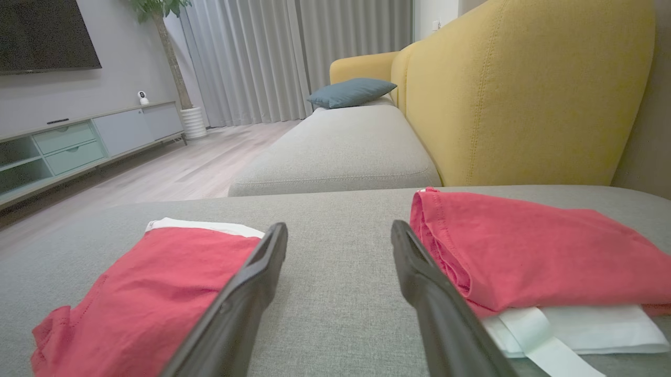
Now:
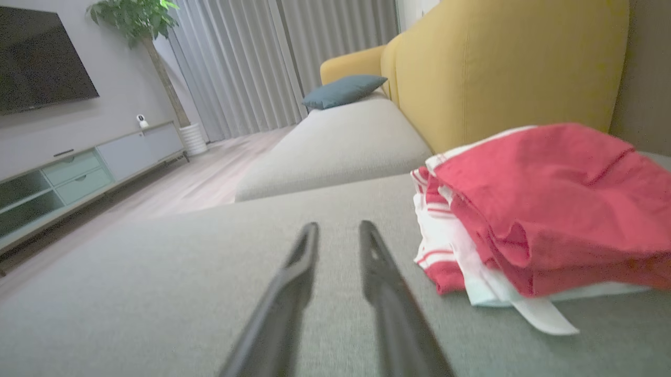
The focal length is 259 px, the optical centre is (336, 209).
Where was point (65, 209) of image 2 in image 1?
[53, 179]
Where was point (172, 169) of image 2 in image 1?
[168, 150]
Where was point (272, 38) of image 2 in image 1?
[286, 30]
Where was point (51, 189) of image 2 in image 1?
[40, 158]
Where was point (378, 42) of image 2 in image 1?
[391, 48]
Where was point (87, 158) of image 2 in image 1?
[81, 130]
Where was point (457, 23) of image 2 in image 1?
[479, 40]
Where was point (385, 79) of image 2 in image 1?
[394, 86]
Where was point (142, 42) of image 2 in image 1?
[153, 18]
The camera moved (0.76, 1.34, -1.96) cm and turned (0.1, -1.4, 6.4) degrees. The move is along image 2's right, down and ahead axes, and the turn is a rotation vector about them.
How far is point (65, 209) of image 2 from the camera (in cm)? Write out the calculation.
In image 1: (53, 179)
Lens distortion: too large to triangulate
Depth ≈ 173.6 cm
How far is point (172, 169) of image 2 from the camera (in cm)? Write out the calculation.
In image 1: (168, 150)
Lens distortion: small
With the camera's turn undone = (168, 150) rotated by (-0.1, 1.4, -6.4) degrees = (172, 170)
Parallax in y = 170 − 169 = 1 px, too small to triangulate
Depth ≈ 289.7 cm
